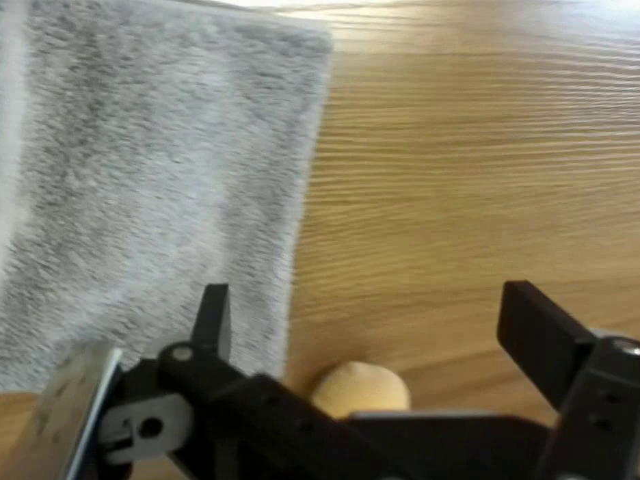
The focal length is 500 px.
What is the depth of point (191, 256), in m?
0.24
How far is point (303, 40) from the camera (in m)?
0.24
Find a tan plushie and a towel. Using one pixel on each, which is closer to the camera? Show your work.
Tan plushie: at (360, 388), depth ≈ 26.7 cm
Towel: at (117, 113), depth ≈ 22.2 cm
Compare the depths: 22.2 < 26.7
Closer: towel
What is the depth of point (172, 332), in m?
0.25
